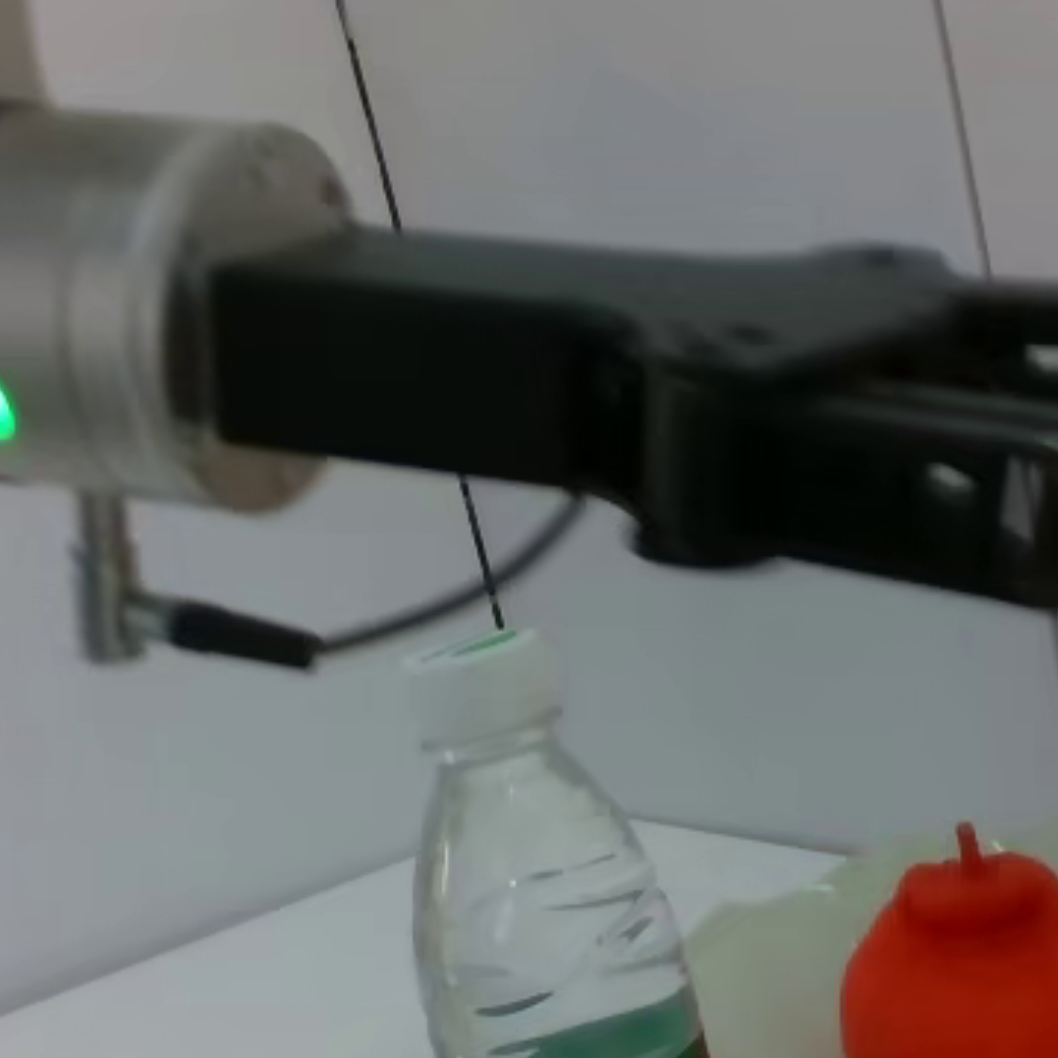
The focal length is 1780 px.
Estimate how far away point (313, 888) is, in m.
0.920
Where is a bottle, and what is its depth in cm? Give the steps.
Position in the image: (546, 941)
Endpoints: (434, 1051), (689, 990)
Span in pixels = √((689 − 434)² + (1051 − 990)²) = 262 px
Actual span ≈ 5.7 cm
Depth = focal length × actual span ÷ span in pixels = 1780 × 5.7 ÷ 262 = 38.7 cm
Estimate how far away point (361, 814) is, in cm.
93.3
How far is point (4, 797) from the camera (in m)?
0.845
